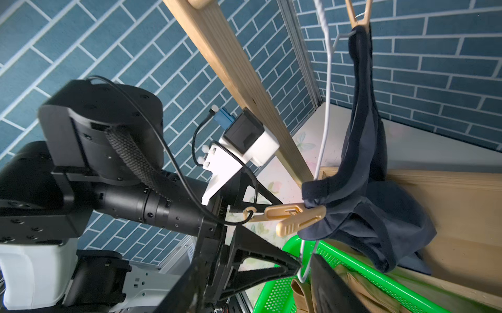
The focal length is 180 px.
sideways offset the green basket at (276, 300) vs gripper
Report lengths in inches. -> 2.1 inches right
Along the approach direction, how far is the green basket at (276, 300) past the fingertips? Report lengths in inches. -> about 7.2 inches
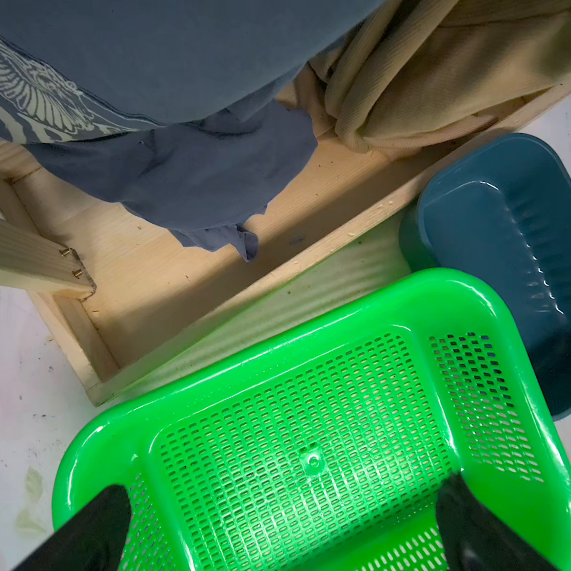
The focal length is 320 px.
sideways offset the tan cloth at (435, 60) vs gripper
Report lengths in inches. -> 4.4 inches right
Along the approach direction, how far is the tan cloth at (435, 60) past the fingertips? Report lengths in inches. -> about 8.6 inches
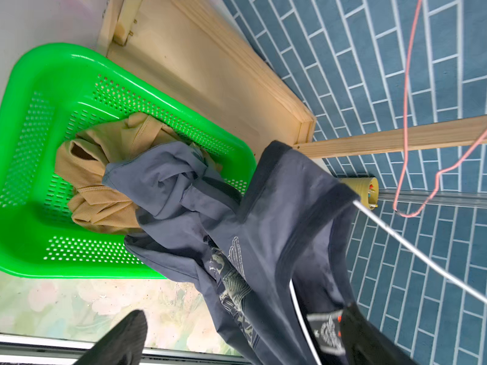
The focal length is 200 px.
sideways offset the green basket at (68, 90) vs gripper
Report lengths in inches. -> 9.7 inches left
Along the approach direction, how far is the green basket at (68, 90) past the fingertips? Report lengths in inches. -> about 10.3 inches
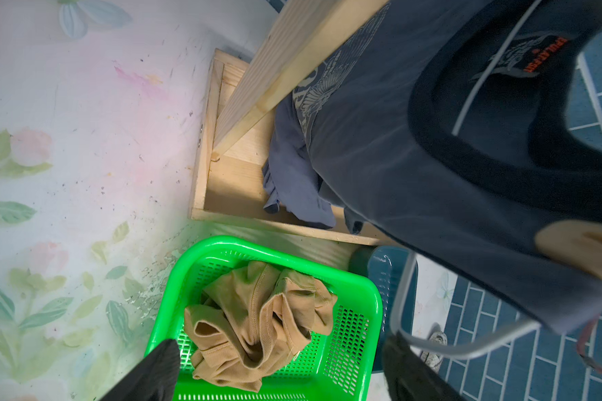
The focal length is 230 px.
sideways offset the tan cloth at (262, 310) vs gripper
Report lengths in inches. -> 0.9 inches left
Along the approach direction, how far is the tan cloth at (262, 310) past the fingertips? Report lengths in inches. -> about 6.4 inches
